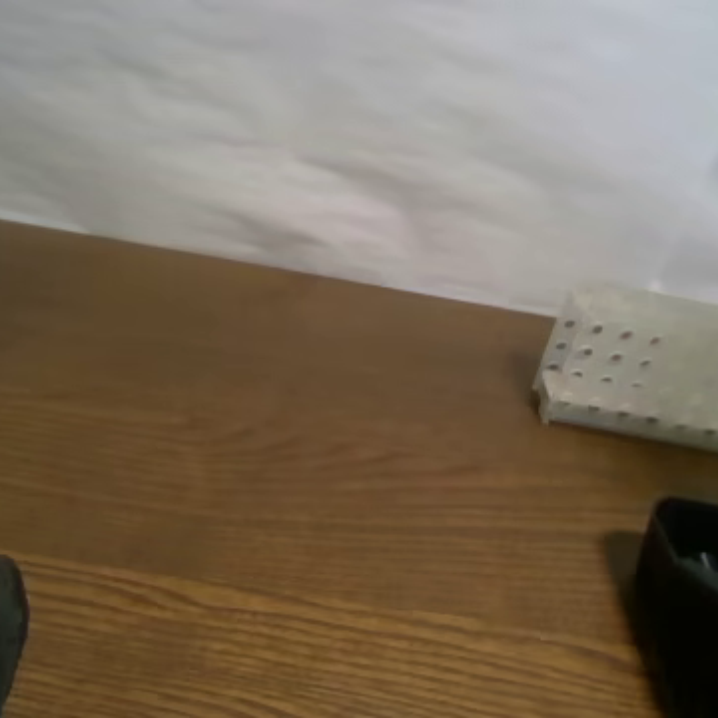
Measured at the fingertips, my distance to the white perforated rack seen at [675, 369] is 43.9 centimetres.
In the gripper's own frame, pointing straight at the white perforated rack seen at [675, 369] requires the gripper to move down.
